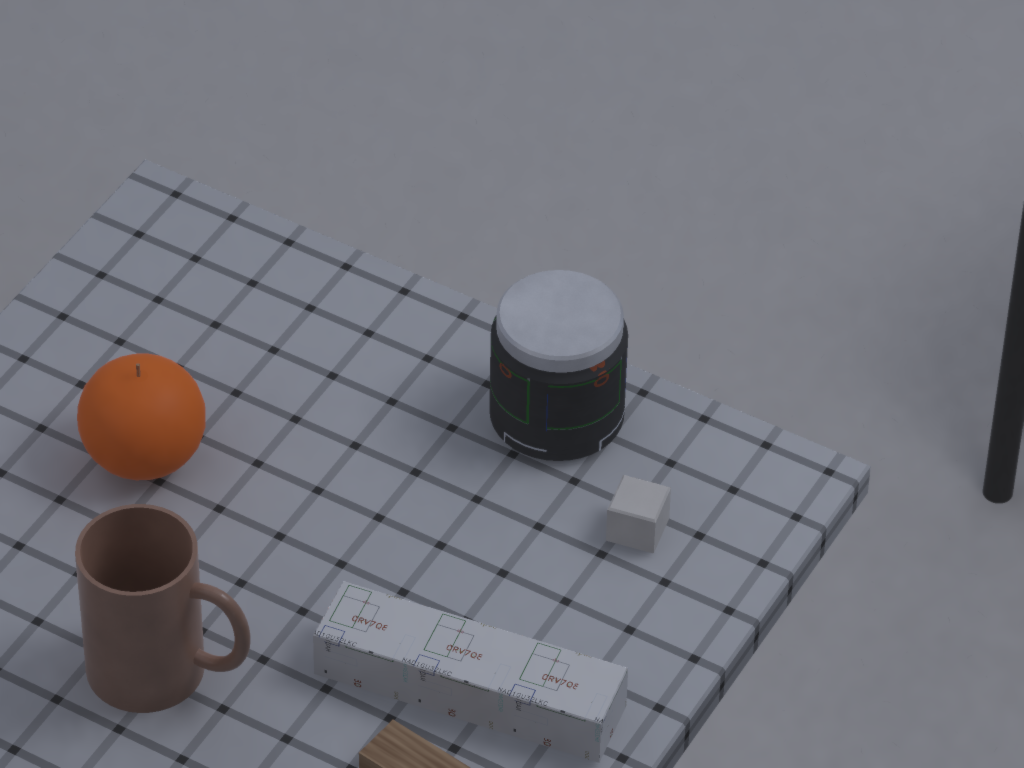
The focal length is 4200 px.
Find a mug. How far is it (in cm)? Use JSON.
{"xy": [147, 609], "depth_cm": 253.4}
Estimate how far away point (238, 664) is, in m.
2.582
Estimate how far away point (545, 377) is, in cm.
269.5
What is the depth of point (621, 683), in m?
2.578
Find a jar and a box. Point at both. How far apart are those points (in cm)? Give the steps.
Jar: at (558, 366), depth ≈ 268.8 cm
Box: at (470, 671), depth ≈ 258.0 cm
Offset in the image plane ≈ 19.6 cm
Depth offset = 268.8 - 258.0 = 10.8 cm
Straight-line distance = √(offset in the image plane² + depth offset²) = √(19.6² + 10.8²) = 22.4 cm
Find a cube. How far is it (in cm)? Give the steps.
Location: (638, 514)
Edges: (629, 546), (647, 481)
Span in the image = √((647 - 629)² + (546 - 481)²) = 67 px
True span ≈ 4.4 cm
Depth = focal length × true span / span in the image = 4200 × 4.4 / 67 = 275.8 cm
